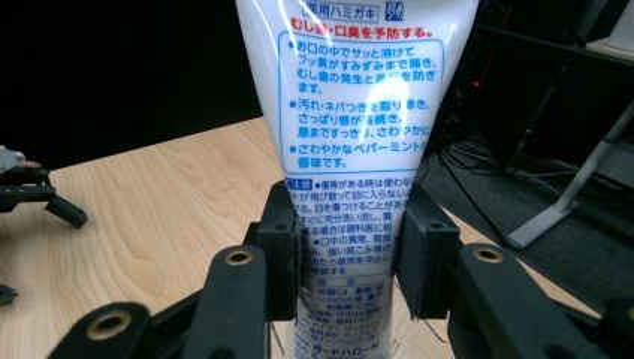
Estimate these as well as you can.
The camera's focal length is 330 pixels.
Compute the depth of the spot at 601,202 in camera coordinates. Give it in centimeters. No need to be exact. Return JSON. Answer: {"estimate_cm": 162}
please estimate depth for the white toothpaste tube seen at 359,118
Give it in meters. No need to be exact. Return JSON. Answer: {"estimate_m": 0.07}
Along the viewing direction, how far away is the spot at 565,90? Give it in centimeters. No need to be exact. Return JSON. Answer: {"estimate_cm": 165}
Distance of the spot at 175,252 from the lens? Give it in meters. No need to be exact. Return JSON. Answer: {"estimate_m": 0.35}
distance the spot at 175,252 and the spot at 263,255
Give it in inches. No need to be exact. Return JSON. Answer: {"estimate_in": 13}
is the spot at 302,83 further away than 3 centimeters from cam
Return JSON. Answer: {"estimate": true}
